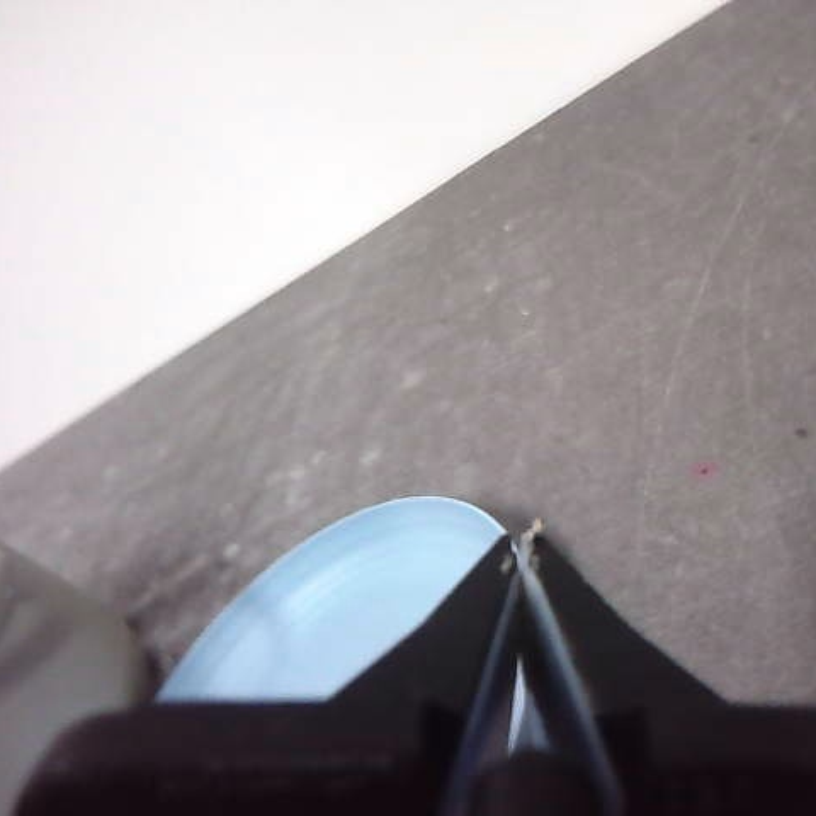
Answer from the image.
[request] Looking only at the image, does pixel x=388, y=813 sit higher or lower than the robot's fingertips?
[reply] lower
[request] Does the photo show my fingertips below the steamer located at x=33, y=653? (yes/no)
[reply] no
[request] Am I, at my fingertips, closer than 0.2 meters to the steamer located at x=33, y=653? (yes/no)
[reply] no
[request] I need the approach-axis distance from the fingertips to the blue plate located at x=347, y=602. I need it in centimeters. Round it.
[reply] 17
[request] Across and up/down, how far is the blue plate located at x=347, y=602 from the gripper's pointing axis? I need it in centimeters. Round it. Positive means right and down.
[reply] -8, 13
